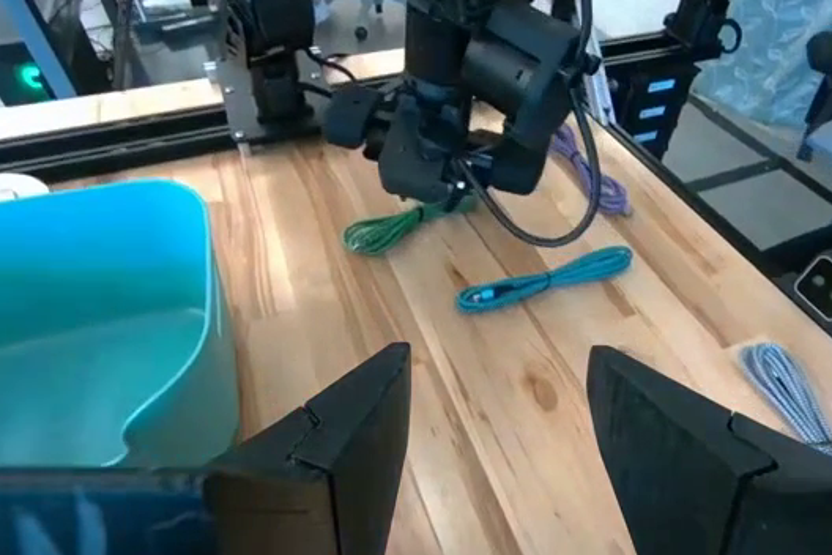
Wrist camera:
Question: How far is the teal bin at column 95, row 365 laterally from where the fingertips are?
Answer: left by 28.2 cm

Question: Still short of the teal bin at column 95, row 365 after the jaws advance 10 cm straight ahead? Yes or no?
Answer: yes

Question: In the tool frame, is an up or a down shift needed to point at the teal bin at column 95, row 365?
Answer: down

